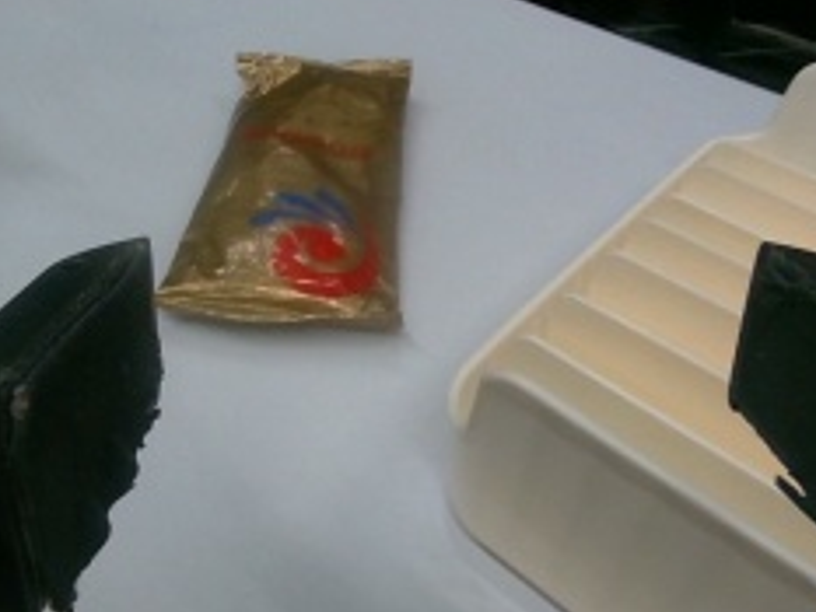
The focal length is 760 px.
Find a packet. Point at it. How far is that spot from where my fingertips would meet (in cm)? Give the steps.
Where the fingertips would meet: pixel (430, 295), depth ≈ 11.2 cm
Packet: pixel (285, 257), depth ≈ 30.4 cm
Forward = object depth - fingertip depth = 30.4 - 11.2 = 19.2 cm
Right of the fingertips ≈ -4.2 cm
Down from the fingertips ≈ -0.4 cm
Distance = √(forward² + right² + down²) = √(19.2² + (-4.2)² + (-0.4)²) = 19.7 cm
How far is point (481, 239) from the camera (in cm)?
35.4
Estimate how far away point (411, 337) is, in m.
0.30
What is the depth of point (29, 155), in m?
0.39
